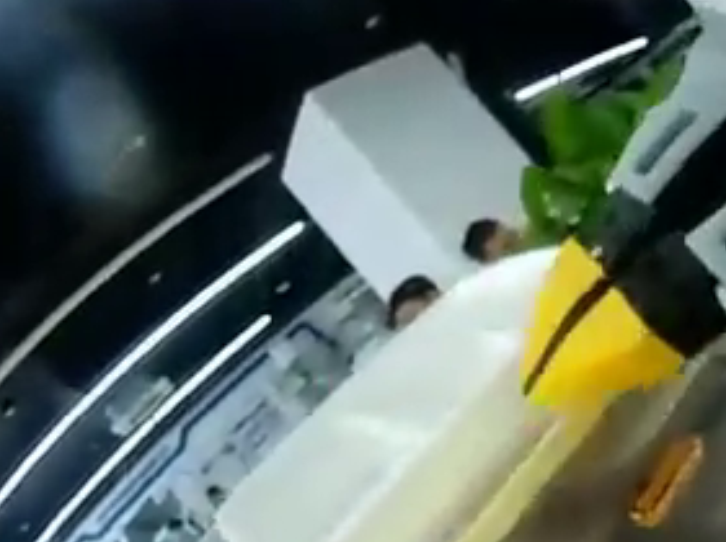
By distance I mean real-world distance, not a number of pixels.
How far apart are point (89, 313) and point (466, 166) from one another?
108.14 inches

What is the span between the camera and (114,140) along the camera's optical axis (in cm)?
266.8

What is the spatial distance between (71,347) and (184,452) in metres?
1.71

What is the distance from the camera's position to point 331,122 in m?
3.23

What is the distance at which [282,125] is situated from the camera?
3.63 meters

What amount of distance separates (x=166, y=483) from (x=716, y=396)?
5.33 m

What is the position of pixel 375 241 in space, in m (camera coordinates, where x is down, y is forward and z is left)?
(-0.188, 3.520, -0.078)

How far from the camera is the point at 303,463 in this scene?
0.907 feet

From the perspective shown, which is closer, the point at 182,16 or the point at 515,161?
the point at 182,16

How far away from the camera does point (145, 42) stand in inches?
91.77

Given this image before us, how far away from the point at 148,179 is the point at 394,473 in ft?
10.71

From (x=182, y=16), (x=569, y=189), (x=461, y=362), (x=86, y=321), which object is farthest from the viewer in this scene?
(x=86, y=321)

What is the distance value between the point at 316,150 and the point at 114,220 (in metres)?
1.34

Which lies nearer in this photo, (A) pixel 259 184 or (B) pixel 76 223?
(B) pixel 76 223

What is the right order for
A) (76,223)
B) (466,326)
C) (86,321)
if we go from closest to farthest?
(466,326)
(76,223)
(86,321)

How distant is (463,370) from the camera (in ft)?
0.79

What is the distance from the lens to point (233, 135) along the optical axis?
3.38 metres

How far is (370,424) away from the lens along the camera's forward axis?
261mm

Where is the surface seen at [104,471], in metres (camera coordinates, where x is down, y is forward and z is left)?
(1.700, 4.659, 2.620)

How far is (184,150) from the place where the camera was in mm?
3164

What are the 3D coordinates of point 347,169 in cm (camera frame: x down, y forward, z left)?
(-62.4, 335.6, 11.5)

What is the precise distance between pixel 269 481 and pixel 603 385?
0.20 m

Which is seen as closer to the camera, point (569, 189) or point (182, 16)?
point (569, 189)
